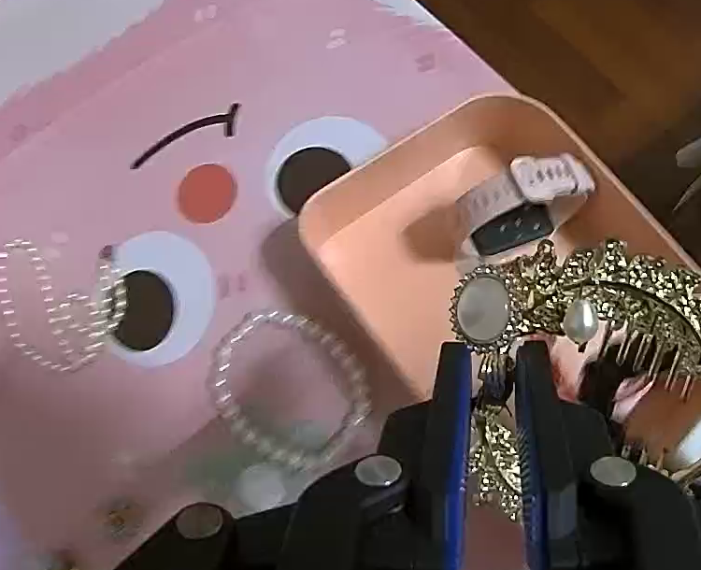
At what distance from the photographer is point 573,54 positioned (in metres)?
1.094

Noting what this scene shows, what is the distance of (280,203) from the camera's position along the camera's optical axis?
292mm

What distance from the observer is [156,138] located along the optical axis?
12.17 inches

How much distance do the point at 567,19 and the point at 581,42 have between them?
0.236 feet

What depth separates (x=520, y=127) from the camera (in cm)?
26.6

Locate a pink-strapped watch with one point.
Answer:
(528,199)

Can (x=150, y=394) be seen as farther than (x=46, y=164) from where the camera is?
No

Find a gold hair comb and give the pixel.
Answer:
[608,302]

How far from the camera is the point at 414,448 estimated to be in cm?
9.0

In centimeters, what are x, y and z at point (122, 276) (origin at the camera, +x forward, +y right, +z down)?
(28.5, -12.0, -0.2)

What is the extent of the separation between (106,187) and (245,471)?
0.169 m

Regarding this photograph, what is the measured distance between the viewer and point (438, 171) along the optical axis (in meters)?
0.289

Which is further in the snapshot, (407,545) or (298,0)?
(298,0)

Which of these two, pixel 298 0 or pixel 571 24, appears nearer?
pixel 298 0

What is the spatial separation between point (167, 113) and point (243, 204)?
79 mm

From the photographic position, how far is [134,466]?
0.845 feet

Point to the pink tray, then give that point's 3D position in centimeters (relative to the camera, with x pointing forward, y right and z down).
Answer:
(353, 227), at (28.2, 0.1, -2.8)

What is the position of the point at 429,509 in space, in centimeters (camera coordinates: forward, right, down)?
(7.8, 1.0, 3.3)

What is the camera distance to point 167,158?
30.4cm

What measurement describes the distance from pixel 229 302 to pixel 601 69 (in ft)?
3.600
